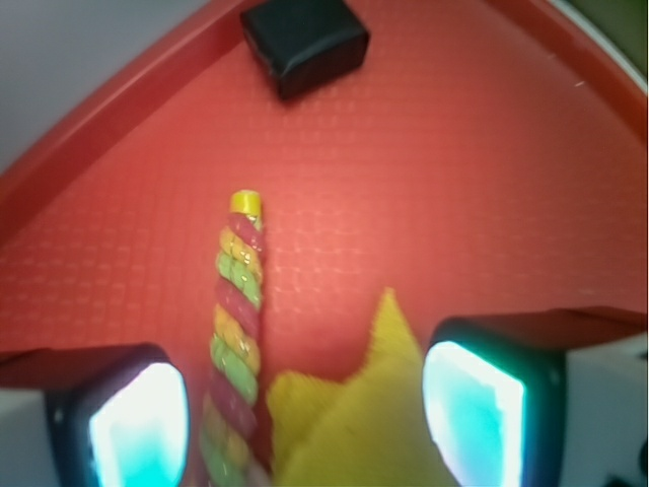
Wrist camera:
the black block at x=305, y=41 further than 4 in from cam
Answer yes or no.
Yes.
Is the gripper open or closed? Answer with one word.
Open
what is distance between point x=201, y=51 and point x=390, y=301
5.9 in.
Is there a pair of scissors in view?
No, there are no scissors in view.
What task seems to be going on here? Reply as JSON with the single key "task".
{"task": "reaching for items on a red surface, possibly to pick one up"}
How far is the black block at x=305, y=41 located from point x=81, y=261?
5.5 in.
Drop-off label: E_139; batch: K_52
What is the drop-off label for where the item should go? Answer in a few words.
E_139
